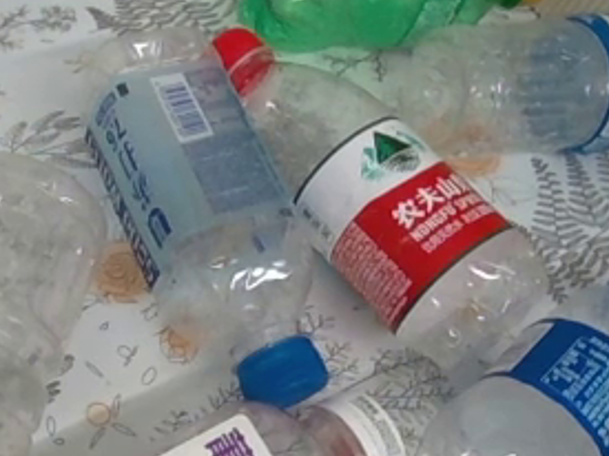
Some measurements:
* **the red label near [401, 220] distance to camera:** 338mm
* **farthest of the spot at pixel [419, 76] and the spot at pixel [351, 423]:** The spot at pixel [419, 76]
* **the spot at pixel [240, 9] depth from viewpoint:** 441mm
